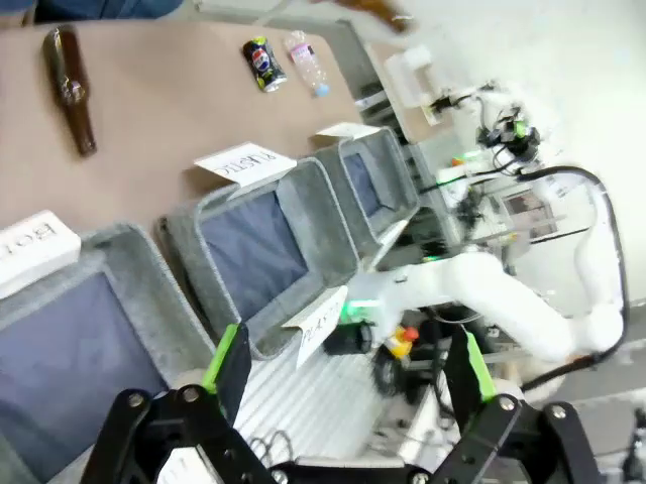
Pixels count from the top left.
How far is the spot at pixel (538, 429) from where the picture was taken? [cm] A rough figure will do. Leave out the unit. 9
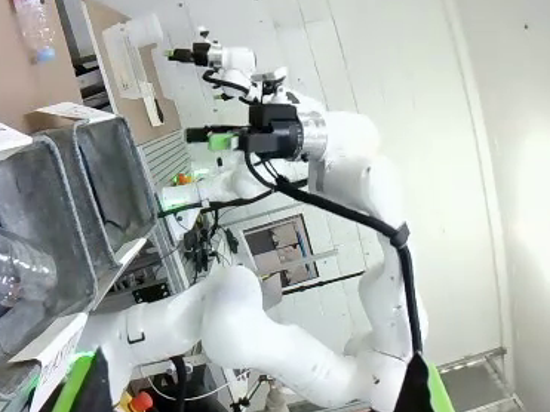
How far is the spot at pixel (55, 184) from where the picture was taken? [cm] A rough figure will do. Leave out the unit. 67
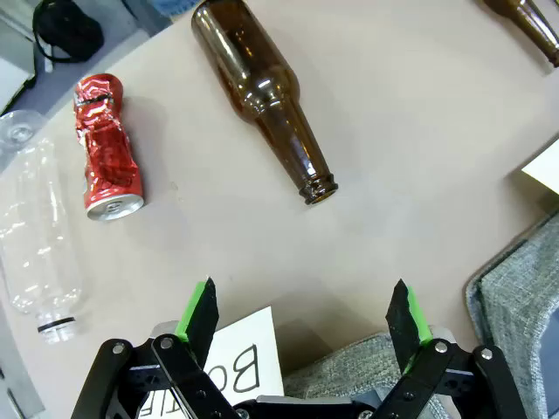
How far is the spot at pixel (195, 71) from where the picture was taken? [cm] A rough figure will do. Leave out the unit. 28
